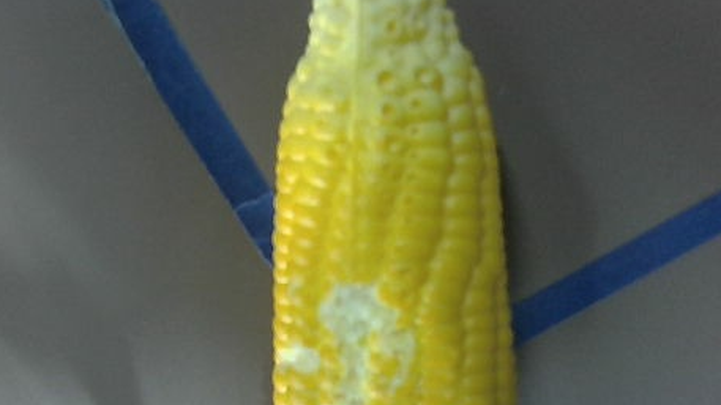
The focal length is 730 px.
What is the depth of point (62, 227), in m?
0.170
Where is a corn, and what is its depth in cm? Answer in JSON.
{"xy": [395, 386], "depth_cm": 13.4}
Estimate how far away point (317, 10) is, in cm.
13.3
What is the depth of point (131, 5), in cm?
15.8
